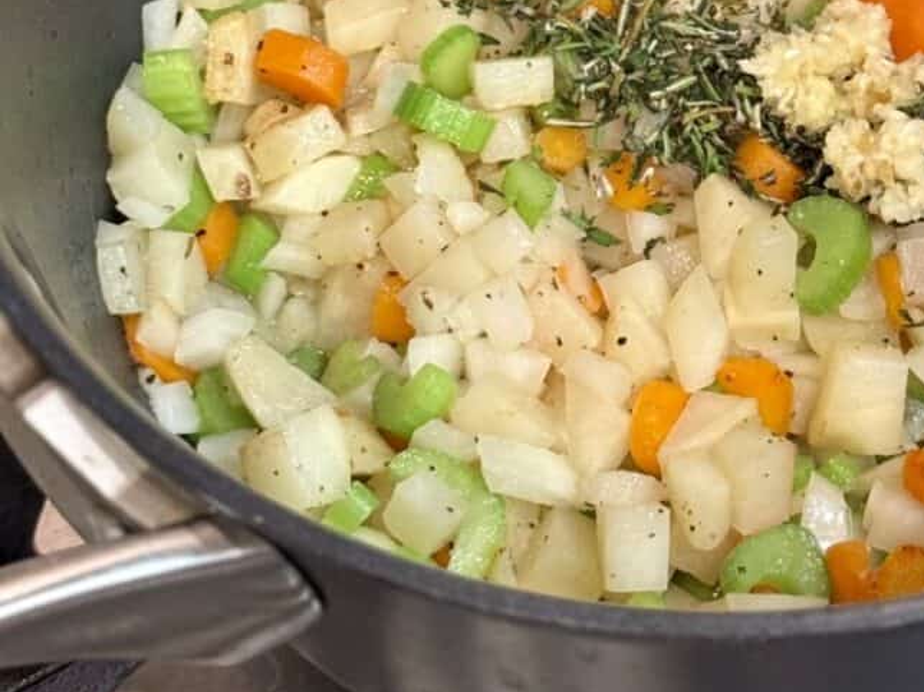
Give the depth of the diced celery at pixel (x=443, y=118) relative to the camera. (in metres) Digits only.
0.531
Give me a length estimate for the green celery piece at pixel (x=831, y=251). (in metres) Digits only.
0.020
Compute the norm of the vector from the diced celery at pixel (x=443, y=118) to the green celery piece at pixel (x=831, y=251). (in metres) Digits only.
0.077
